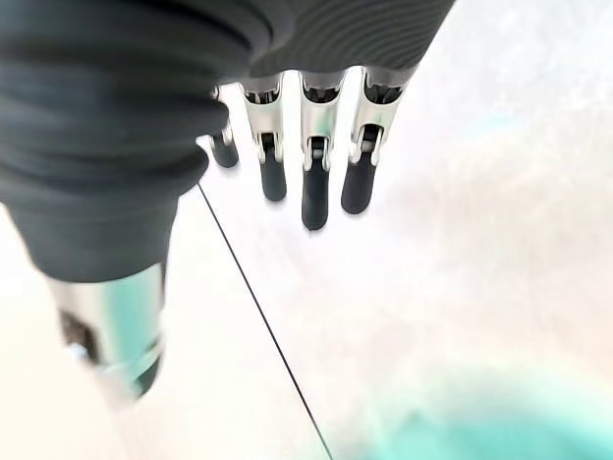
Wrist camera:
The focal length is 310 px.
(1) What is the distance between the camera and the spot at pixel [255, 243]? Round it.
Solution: 50 cm
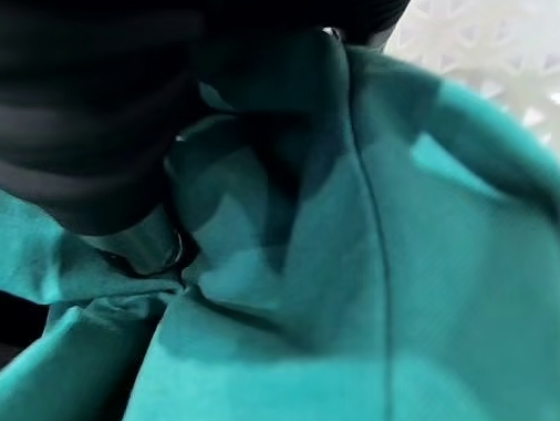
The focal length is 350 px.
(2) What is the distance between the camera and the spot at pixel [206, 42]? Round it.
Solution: 8 cm
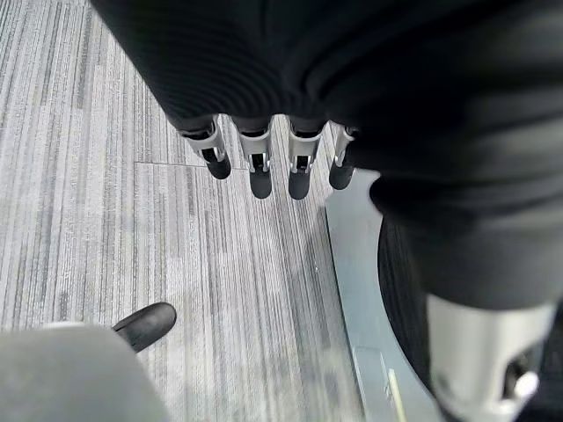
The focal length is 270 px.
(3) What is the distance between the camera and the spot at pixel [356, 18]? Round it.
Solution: 5 cm
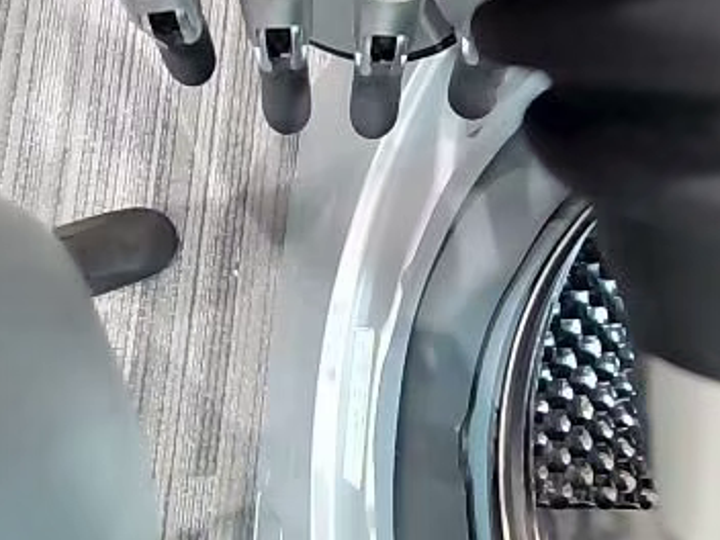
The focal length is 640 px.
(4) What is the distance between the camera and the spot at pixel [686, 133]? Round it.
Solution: 7 cm
